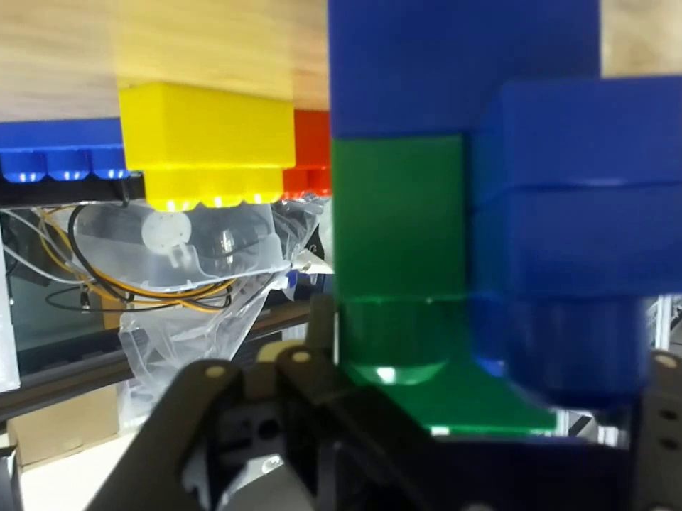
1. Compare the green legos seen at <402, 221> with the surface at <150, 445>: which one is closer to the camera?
The surface at <150, 445>
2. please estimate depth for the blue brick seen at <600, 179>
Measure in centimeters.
9.1 centimeters
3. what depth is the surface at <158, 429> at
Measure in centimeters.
9.6 centimeters
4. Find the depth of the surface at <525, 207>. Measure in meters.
0.094 meters
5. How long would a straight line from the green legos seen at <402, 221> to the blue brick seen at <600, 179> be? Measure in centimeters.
5.0 centimeters
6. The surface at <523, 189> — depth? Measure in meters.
0.094 meters
